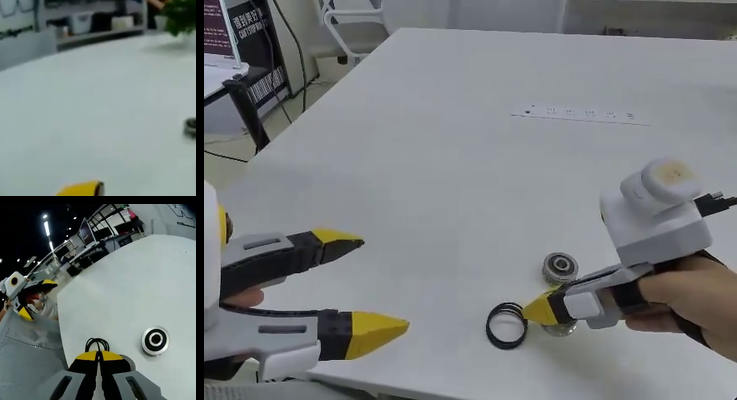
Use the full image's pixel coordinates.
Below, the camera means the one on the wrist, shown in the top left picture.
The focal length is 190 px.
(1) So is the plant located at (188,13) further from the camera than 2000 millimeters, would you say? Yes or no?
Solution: no
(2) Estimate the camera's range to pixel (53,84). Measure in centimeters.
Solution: Its depth is about 65.4 centimeters.
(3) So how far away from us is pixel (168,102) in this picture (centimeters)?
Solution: Approximately 41.6 centimeters.
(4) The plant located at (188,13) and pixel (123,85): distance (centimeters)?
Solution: Approximately 54.8 centimeters.
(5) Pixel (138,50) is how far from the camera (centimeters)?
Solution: 95.5 centimeters.
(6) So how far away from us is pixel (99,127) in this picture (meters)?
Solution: 0.372 meters or so.
